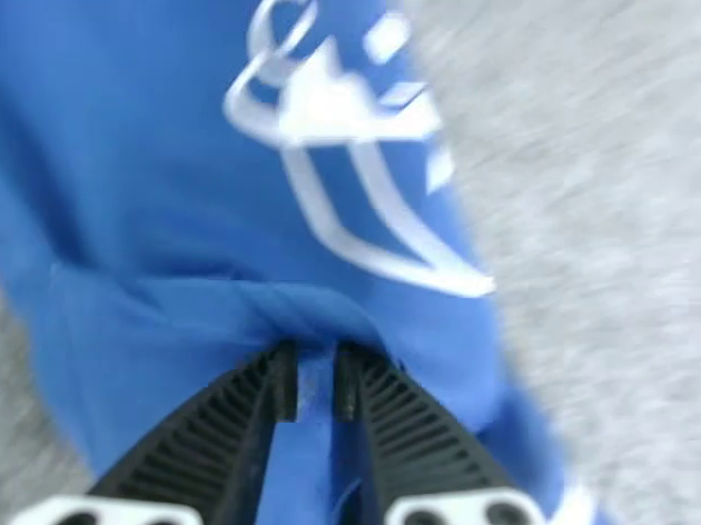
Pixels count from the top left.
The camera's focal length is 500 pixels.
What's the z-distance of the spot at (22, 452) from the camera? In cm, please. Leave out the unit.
14.7
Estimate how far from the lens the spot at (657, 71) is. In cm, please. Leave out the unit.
19.5
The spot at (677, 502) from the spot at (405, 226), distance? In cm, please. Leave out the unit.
14.7
